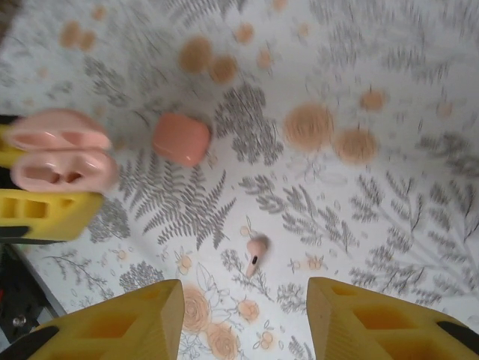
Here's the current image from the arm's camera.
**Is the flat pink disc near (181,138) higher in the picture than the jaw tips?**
Yes.

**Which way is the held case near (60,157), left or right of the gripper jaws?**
left

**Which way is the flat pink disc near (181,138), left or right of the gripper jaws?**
left

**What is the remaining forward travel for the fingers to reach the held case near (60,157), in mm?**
72 mm or so.

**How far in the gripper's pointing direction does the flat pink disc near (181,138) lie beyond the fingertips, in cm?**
Roughly 19.5 cm ahead of the tips.

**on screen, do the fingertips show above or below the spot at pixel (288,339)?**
The fingertips appear above the spot at pixel (288,339) in the picture.

